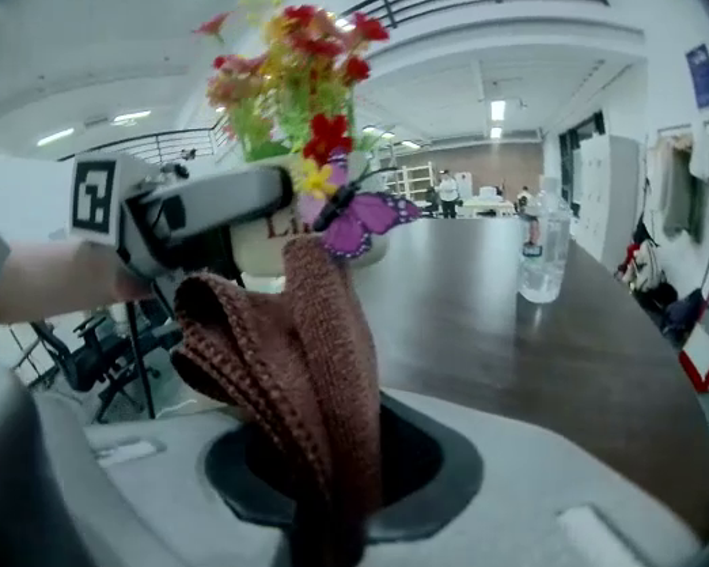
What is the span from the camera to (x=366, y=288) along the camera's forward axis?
466 millimetres

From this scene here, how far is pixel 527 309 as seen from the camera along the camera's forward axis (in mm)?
283

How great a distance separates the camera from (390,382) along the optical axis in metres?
0.22

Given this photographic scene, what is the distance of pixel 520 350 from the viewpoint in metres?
0.22

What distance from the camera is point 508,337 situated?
24.2cm

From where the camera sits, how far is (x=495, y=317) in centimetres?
28.8
